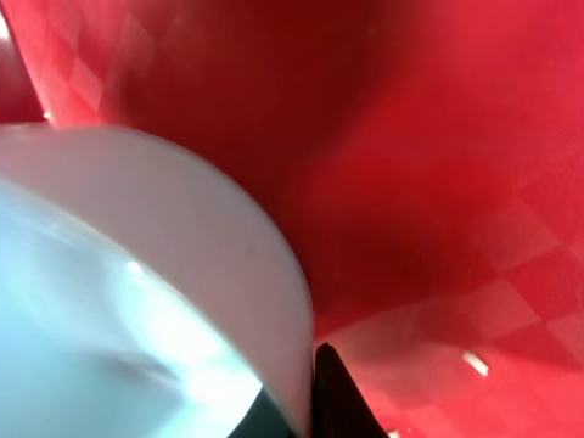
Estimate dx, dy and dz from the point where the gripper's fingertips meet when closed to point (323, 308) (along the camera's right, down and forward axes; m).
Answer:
(0.005, -0.010, 0.012)

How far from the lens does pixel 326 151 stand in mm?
84

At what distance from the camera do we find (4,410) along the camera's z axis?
0.122 metres

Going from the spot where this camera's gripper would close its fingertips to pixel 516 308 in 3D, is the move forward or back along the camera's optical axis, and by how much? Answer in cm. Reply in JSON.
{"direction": "back", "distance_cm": 1.8}

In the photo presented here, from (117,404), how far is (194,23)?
118 mm

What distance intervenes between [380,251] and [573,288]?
0.037m

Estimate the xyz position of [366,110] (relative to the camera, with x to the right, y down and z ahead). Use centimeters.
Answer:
(1.4, -2.1, 7.5)

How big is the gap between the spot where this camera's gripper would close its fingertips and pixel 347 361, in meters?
0.022

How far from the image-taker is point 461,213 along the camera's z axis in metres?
0.074

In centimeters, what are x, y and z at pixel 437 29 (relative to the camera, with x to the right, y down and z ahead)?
(2.4, -3.1, 6.2)

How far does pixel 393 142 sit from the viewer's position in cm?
7.5

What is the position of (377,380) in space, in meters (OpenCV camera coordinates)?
(0.024, 0.045, 0.109)

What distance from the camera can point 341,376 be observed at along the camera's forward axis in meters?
0.074

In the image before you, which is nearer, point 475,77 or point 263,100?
point 475,77

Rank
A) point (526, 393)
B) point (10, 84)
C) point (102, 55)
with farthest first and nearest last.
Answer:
point (10, 84), point (102, 55), point (526, 393)

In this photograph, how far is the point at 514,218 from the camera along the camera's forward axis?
0.227 feet

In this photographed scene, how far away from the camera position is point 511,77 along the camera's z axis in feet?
0.196

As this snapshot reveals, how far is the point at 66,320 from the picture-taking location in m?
0.131

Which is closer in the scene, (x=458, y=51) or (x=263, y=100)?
(x=458, y=51)

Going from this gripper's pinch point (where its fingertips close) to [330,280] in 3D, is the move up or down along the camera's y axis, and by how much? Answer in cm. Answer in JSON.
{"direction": "up", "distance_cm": 1.9}

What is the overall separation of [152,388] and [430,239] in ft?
0.350

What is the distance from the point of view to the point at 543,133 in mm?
61

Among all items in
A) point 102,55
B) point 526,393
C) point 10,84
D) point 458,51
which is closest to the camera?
point 458,51

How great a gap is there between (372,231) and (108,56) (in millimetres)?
85

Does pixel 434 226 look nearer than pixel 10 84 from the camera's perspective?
Yes

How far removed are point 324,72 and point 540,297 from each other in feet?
0.196
